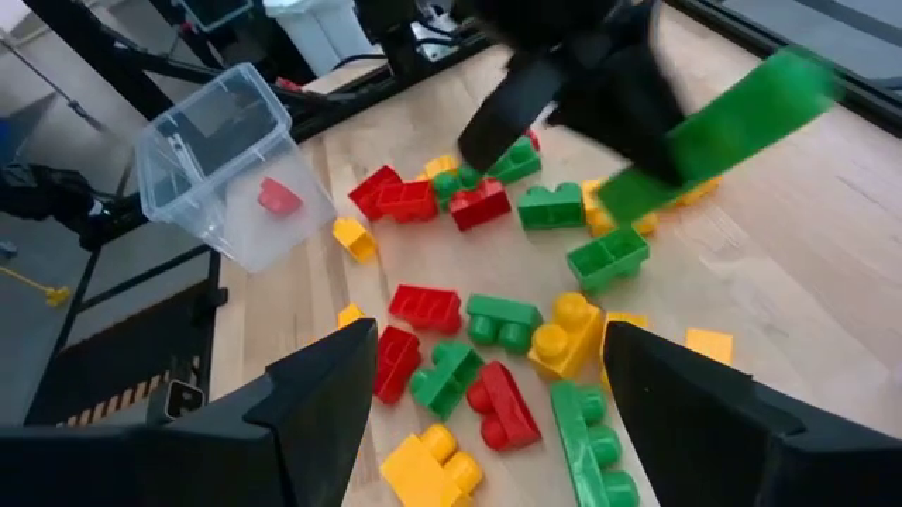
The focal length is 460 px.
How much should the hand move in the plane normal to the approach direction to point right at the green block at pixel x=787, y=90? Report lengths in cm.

The alignment correction needed for the green block at pixel x=787, y=90 in the gripper frame is 12.5 cm to the right and 5.4 cm up.

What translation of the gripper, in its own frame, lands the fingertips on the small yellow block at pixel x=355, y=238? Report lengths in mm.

The gripper should go 123 mm to the left, 109 mm down and 400 mm forward.

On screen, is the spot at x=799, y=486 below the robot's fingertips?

Yes.

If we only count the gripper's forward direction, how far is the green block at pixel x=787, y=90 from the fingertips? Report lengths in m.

Close to 0.100 m.

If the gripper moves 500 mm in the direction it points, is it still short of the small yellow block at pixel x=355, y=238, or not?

No

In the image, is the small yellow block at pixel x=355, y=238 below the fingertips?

No.

